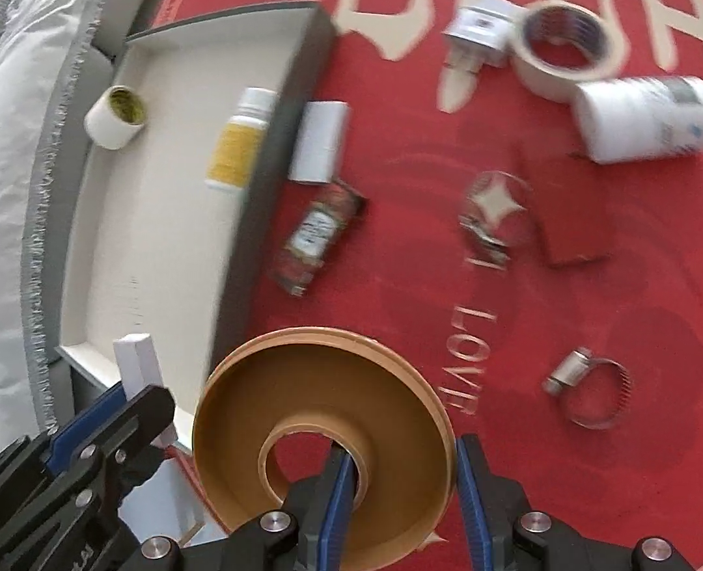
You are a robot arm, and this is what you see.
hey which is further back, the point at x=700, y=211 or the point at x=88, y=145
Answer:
point at x=88, y=145
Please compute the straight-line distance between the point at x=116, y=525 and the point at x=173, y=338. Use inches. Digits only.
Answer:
7.6
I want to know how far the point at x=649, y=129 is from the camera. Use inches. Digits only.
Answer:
5.1
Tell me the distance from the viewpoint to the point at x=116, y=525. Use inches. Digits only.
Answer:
3.6
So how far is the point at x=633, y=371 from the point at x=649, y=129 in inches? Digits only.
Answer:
4.7
